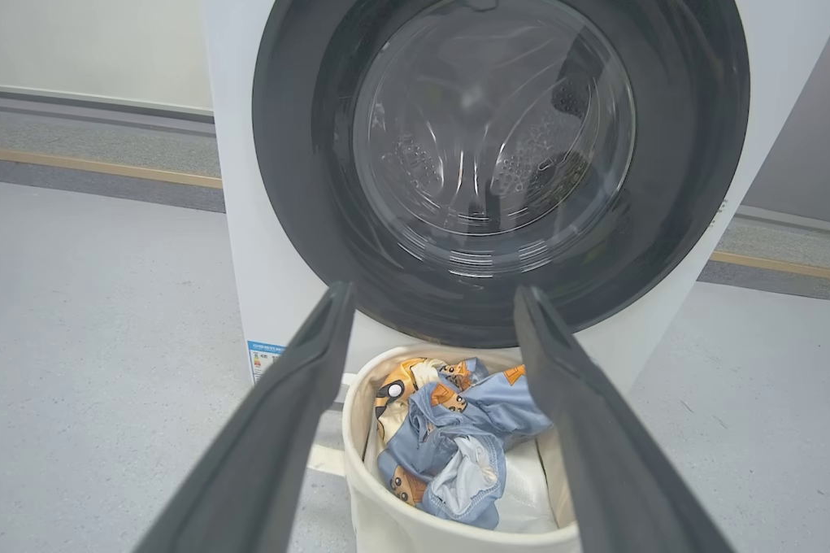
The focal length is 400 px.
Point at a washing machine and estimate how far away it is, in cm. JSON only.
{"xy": [498, 127], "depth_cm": 44.5}
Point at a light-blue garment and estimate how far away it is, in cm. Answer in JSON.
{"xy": [454, 433], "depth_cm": 44.8}
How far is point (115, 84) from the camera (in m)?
1.295
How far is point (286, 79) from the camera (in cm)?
37.1
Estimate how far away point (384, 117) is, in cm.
43.3
